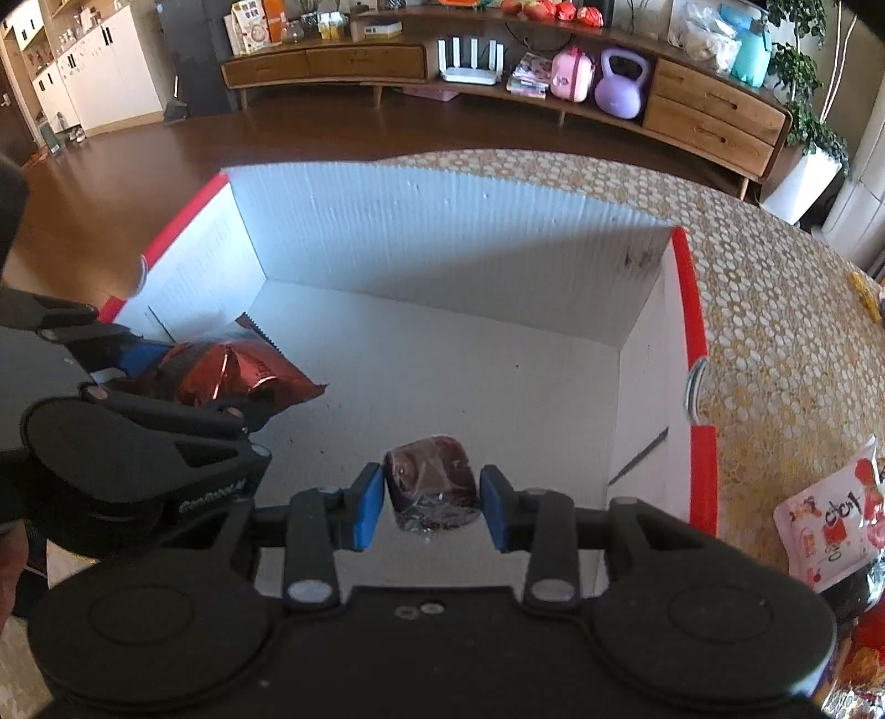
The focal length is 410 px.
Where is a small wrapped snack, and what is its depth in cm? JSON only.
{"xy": [431, 482], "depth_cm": 13.4}
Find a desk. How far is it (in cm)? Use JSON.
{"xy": [774, 310], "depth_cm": 28.3}
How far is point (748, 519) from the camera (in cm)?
19.5
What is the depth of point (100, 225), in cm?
134.1
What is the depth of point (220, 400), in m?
0.159
